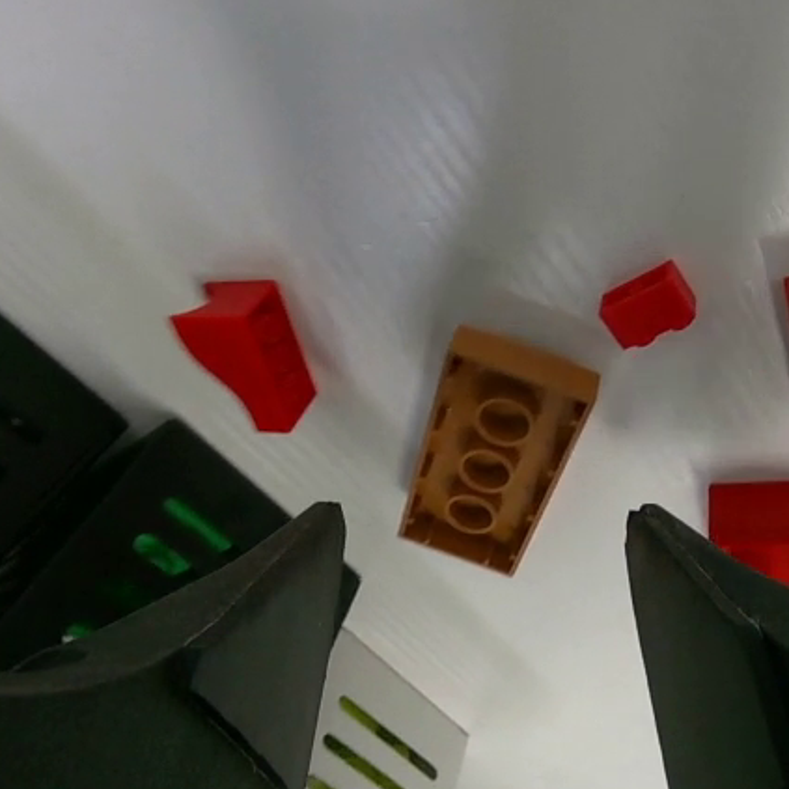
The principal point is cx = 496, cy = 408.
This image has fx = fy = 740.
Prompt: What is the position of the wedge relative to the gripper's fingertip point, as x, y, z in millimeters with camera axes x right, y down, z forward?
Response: (-49, -34, 8)

